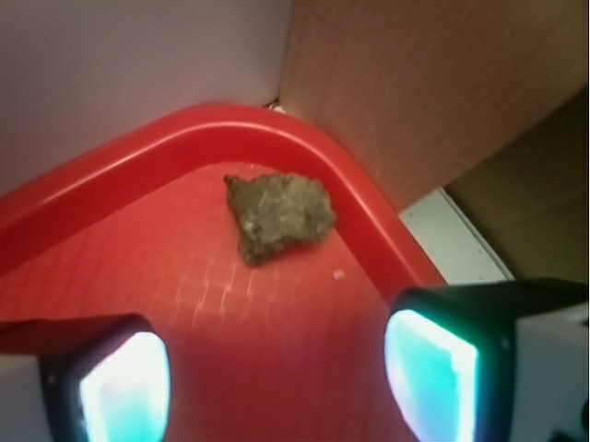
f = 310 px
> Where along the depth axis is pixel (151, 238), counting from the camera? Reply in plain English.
The camera sees pixel (151, 238) at a depth of 11.3 cm.
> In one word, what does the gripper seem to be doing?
Grasping
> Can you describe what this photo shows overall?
A red tray with a raised rim sits in a corner beside a pale surface and a wooden panel, with one rough, brownish-grey lump inside it. Two dark gripper fingers with glowing blue-green and white faces reach in from the bottom corners.
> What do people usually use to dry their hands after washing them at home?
A towel
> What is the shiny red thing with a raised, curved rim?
It looks like a red plastic tray.
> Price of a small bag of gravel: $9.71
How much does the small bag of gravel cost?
$9.71
